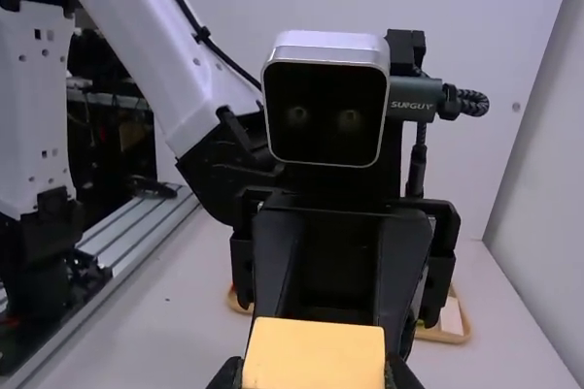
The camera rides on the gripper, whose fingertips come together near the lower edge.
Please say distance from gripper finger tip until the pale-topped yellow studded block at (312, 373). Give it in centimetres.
1.0 centimetres.
